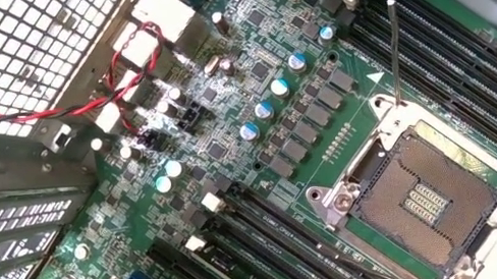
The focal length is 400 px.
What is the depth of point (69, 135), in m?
0.185
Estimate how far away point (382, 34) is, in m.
0.197
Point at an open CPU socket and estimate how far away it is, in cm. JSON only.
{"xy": [423, 204], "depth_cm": 20.3}
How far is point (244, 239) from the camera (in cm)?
20.1
